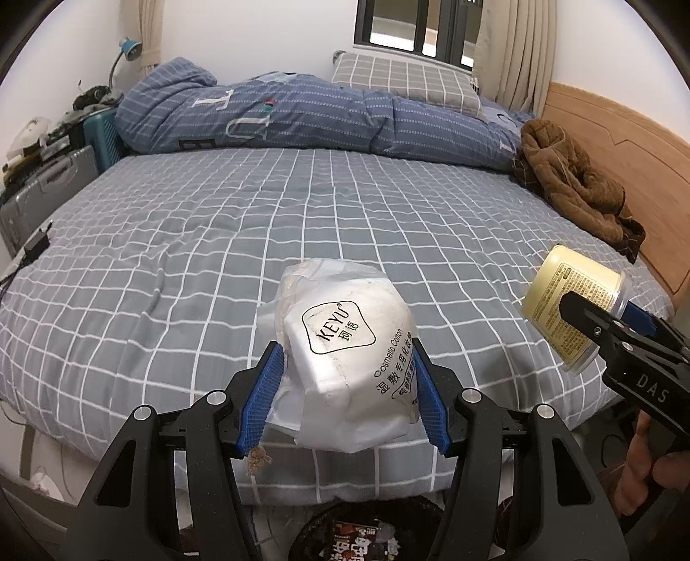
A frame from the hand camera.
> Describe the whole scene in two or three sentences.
A bedroom is seen from a gripper camera, with a large bed covered in a grey sheet with white grid lines. A rolled or folded blue quilt and a checked pillow lie at the far side, and a brown fuzzy blanket is on the right. In the foreground are black gripper jaws with blue pads and a white plastic package, while a second black gripper on the right has a yellow container at its tip.
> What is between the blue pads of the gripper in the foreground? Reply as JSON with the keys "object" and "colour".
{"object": "plastic package", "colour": "white"}
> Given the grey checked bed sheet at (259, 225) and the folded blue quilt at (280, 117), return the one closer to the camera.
the grey checked bed sheet
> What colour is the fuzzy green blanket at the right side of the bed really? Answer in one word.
Brown
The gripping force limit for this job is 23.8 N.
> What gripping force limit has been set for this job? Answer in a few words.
23.8 N
